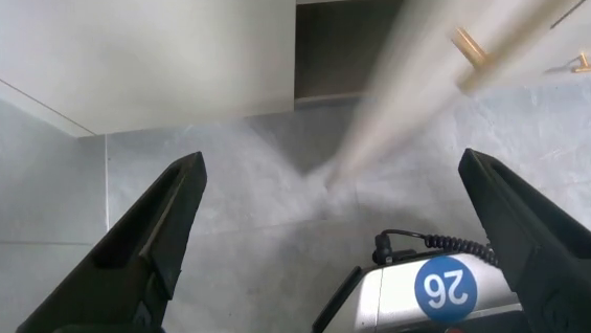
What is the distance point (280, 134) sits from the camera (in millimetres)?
790

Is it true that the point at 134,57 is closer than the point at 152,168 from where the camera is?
Yes

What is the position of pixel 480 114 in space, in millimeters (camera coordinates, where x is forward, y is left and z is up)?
(824, -454, 127)

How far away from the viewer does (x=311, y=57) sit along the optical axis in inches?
26.63

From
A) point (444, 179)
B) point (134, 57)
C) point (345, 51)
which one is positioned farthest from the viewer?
point (444, 179)

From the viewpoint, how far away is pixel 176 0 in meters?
0.38

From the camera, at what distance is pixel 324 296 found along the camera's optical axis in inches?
27.87

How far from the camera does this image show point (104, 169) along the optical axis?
751mm

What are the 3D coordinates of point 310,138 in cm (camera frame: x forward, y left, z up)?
(79.0, -3.4, 6.3)

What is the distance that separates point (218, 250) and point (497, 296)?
52.0 cm

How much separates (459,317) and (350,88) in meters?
0.44

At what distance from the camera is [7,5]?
1.147 ft

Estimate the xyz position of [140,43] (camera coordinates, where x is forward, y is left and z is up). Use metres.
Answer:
(0.433, 0.190, 0.151)

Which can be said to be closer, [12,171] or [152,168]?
[12,171]

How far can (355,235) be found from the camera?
74.1 cm

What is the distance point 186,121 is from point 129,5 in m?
0.32

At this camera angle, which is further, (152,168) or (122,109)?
(152,168)

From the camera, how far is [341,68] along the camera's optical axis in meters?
0.68

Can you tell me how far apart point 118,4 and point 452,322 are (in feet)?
1.92

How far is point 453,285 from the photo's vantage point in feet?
1.63

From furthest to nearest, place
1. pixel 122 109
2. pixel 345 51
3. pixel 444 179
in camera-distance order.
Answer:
pixel 444 179 > pixel 345 51 > pixel 122 109

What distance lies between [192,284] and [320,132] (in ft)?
1.40

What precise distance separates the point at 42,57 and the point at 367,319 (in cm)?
54.3
